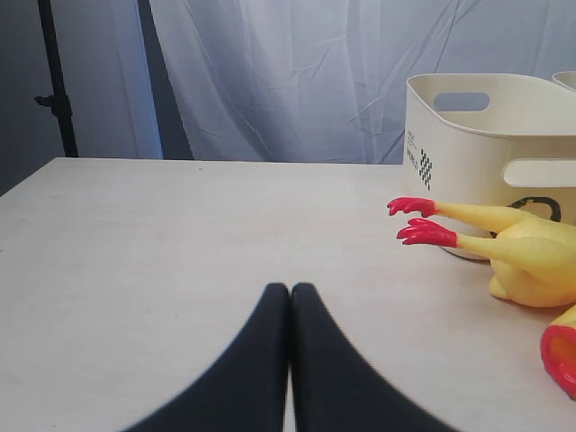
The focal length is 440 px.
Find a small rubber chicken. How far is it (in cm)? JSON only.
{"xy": [531, 254], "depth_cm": 35.4}
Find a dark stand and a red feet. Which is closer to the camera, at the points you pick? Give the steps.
Dark stand: pixel (58, 103), depth ~ 77.0 cm
Red feet: pixel (423, 231), depth ~ 35.5 cm
Compare the depths: 35.5 < 77.0
Closer: red feet
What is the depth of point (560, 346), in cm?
32.8
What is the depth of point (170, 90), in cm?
96.6
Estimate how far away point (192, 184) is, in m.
0.632
